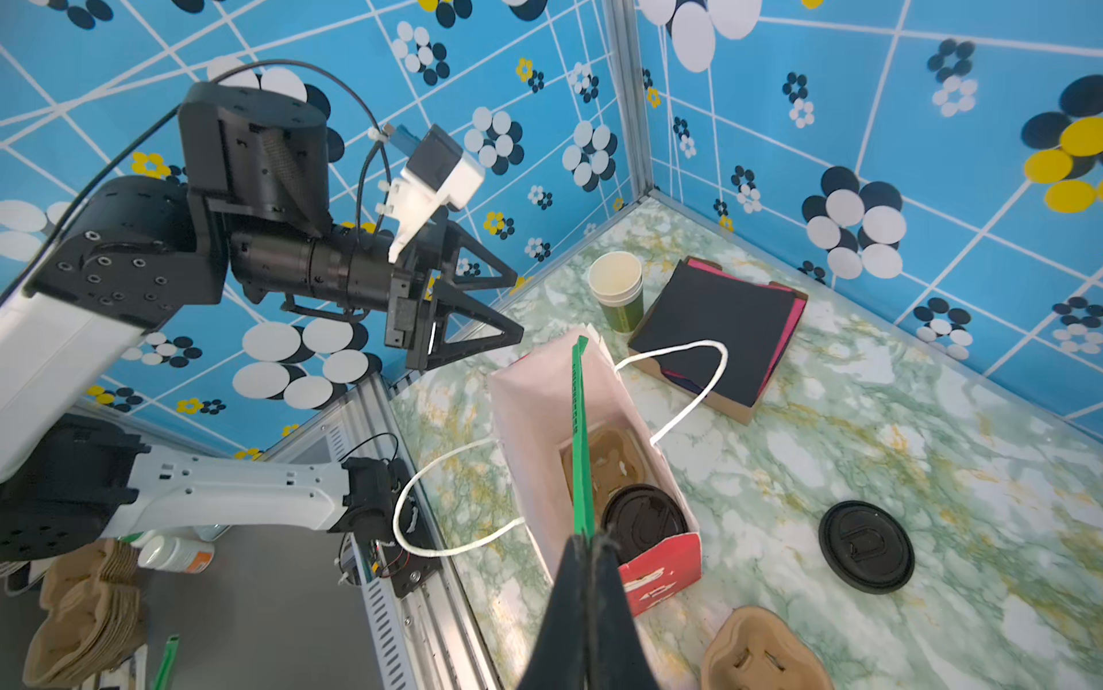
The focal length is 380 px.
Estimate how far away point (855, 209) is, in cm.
53.4
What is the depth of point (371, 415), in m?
0.72
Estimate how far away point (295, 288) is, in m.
0.29
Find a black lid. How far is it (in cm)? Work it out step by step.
Position in the image: (863, 537)
Edge pixels: (838, 575), (894, 519)
Size in pixels = sqrt((894 - 838)^2 + (575 - 519)^2) = 79 px
True size ≈ 9.2 cm
Distance from the camera = focal length * true size / size in pixels = 380 * 9.2 / 79 = 44.3 cm
